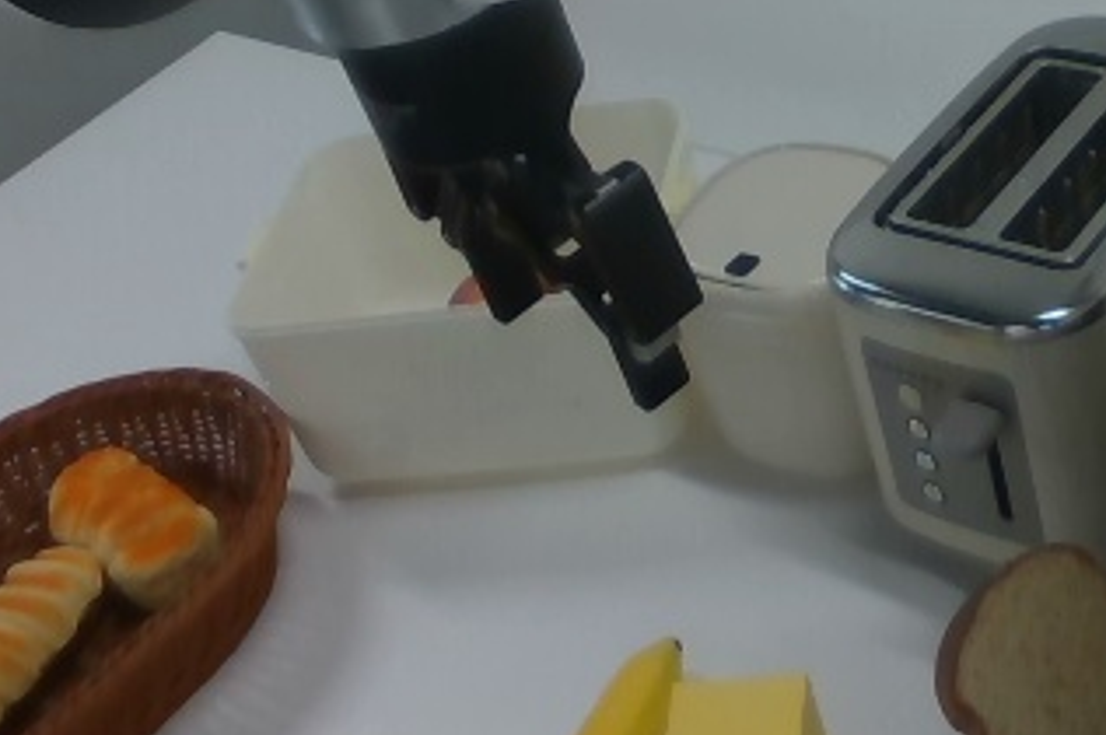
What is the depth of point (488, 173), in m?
0.727
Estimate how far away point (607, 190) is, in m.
0.686
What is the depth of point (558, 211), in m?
0.707
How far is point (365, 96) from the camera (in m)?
0.692
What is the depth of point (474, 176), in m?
0.739
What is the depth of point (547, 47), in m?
0.693
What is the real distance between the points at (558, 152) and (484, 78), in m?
0.041
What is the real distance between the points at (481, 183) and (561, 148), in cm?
4.7
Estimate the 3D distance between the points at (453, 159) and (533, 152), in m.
0.026
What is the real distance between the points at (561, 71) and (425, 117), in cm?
4.8
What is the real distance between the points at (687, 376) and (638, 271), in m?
0.065
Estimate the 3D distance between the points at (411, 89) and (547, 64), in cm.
4.5
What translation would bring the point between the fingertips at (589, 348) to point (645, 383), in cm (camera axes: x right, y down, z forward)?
2.3, 0.8, -4.6
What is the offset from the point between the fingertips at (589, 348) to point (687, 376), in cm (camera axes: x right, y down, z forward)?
3.8, 0.5, -4.4
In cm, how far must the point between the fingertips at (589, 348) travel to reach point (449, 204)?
7.9
